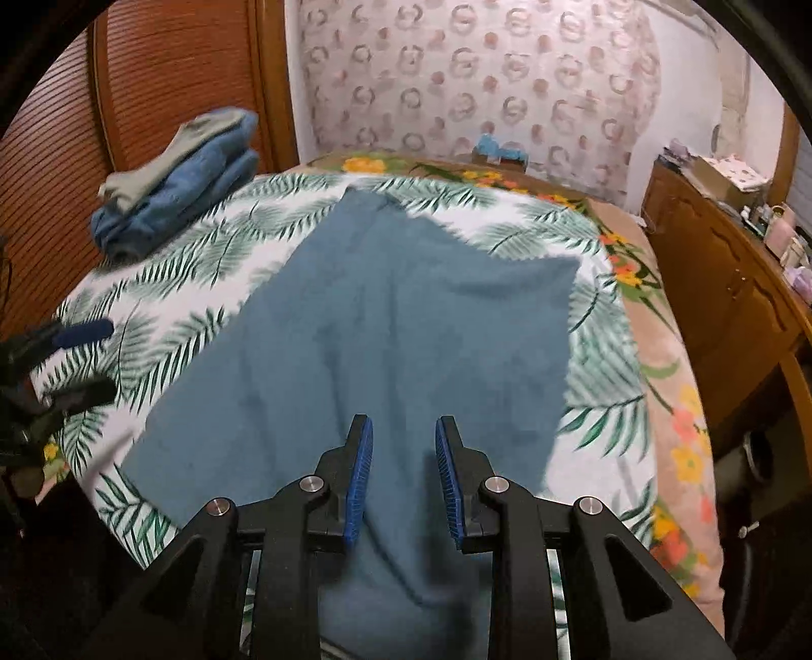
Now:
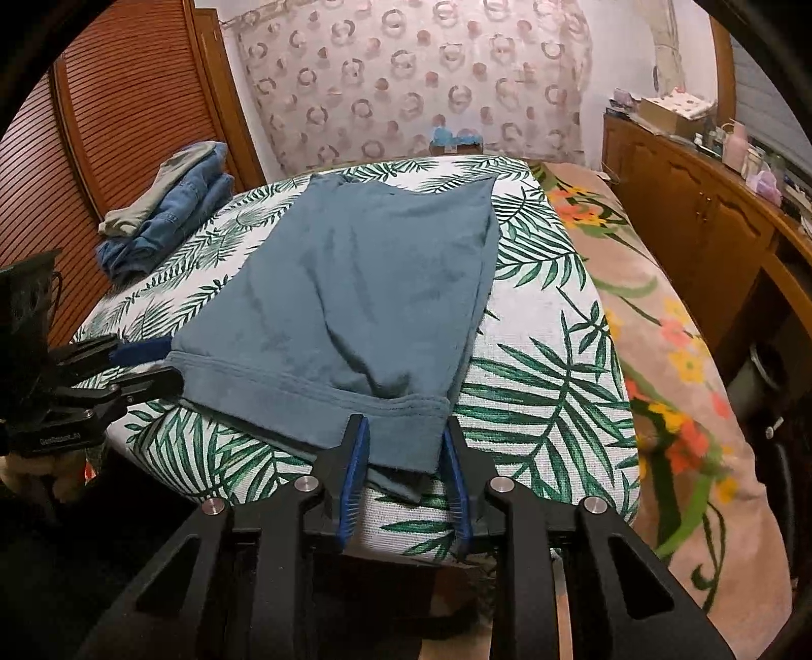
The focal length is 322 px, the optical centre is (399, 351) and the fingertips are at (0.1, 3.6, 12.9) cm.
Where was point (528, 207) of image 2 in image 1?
[600, 308]
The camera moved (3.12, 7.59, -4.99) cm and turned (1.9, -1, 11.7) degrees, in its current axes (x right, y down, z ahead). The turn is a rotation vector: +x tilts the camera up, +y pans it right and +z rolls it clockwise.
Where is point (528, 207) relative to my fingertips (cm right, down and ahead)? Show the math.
In image 1: (600, 308)
Lens distortion: too large to triangulate
Estimated depth: about 26.5 cm
Right of the camera: about 12.2 cm
Down from the camera: about -13.6 cm
Offset = (right, down, depth) - fingertips = (12.2, -13.6, 26.5) - (0.1, 3.6, 12.9) = (12.1, -17.2, 13.6) cm
Would closing now pinch that exact spot? no
